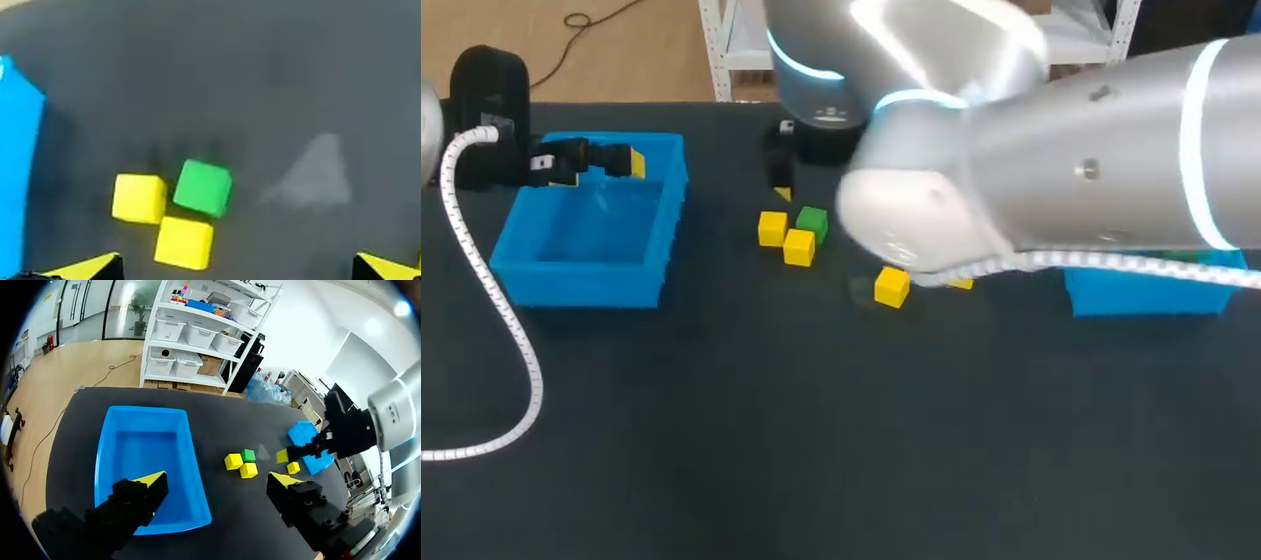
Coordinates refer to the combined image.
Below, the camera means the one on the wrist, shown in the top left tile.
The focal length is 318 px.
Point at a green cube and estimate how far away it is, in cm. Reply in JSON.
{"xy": [204, 189], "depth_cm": 20.0}
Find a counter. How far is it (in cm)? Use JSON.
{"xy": [286, 71], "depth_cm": 25.9}
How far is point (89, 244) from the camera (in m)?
0.216
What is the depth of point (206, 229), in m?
0.191
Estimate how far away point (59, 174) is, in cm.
23.6
